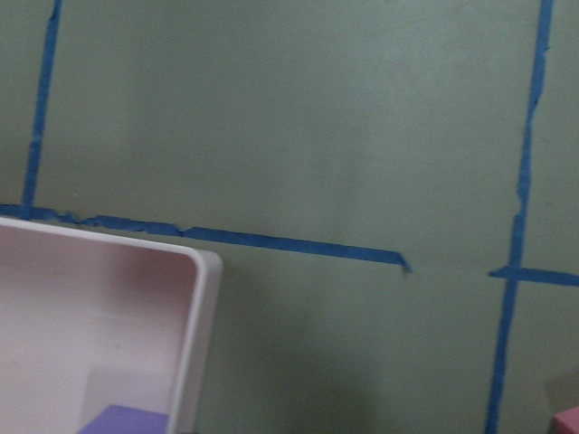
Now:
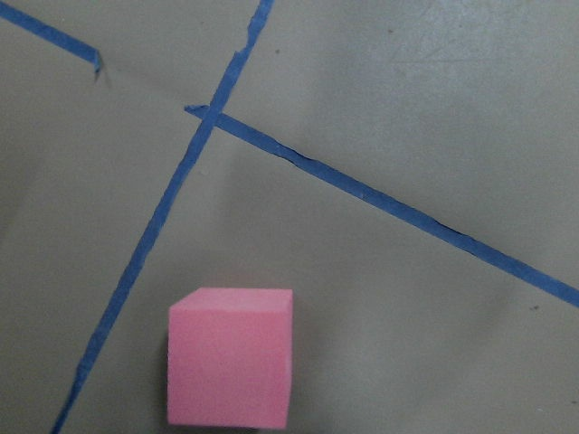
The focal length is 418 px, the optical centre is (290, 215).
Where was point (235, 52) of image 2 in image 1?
[514, 216]
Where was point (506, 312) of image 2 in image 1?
out of view
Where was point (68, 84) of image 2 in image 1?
[383, 287]
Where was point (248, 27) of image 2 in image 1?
[517, 192]
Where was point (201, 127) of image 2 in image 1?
[507, 285]
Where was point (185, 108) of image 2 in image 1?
[488, 274]
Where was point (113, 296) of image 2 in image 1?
out of view
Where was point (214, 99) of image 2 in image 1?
[511, 259]
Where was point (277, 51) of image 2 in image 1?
[548, 204]
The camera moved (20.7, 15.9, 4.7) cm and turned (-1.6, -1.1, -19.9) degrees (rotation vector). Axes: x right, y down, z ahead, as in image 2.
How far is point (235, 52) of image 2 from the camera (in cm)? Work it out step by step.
In image 1: (514, 216)
Lens distortion: small
With the camera's turn undone = (514, 216) rotated by (1.6, 1.1, 19.9) degrees = (512, 283)
Shift in x = 512 - 235 = 277 px
Pixels from centre = 512 - 290 = 222 px
Depth = (focal length * move right - pixels from centre * move ahead) / shift = (418 * 20.7 - 222 * 4.7) / 277 = (8652.6 - 1043.4) / 277 = 7609.2 / 277 = 27.5 cm
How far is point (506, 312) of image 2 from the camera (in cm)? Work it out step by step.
In image 1: out of view, so can't triangulate
Depth by eye ≈ 26.4 cm
